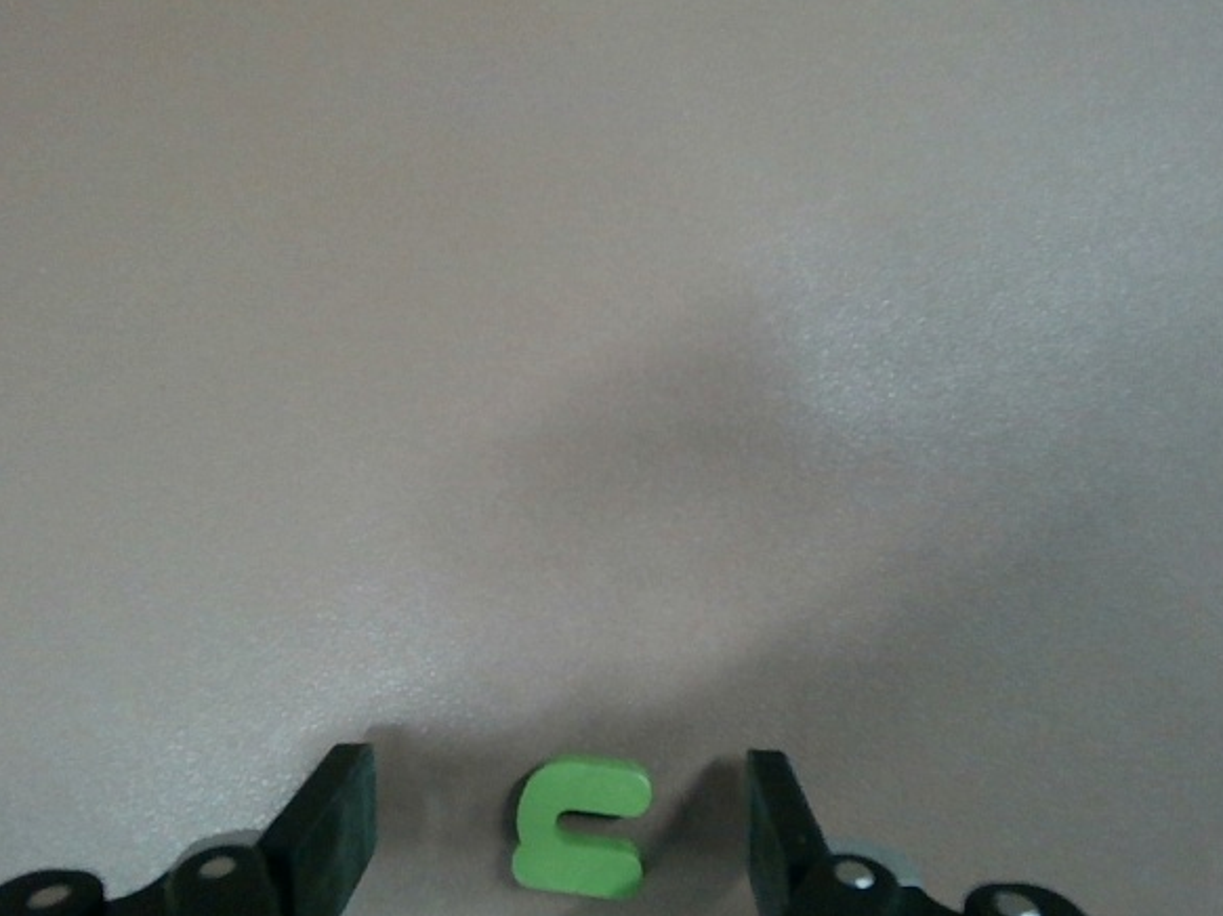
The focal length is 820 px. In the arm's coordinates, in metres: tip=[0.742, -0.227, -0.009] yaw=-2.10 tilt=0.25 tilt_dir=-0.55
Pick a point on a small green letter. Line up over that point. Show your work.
Small green letter: at (553, 858)
Spot straight below the gripper: (558, 802)
Error right in the picture ≈ 0.000 m
Error up in the picture ≈ -0.007 m
Picture right, in the arm's axes = (cos(yaw), sin(yaw)) = (cos(-2.10), sin(-2.10)) = (-0.505, -0.863)
Picture up, in the arm's axes = (-sin(yaw), cos(yaw)) = (0.863, -0.505)
Move = error right * picture right + error up * picture up = 0.000 * (-0.505, -0.863) + (-0.007) * (0.863, -0.505) = (-0.006, 0.004) m
Goal = tip + move = (0.742, -0.227) + (-0.006, 0.004) = (0.736, -0.223) m
Distance to move = sqrt((-0.006)^2 + 0.004^2) = 0.007 m
Lined up already (within 0.02 m)? 0.007 < 0.02, so yes
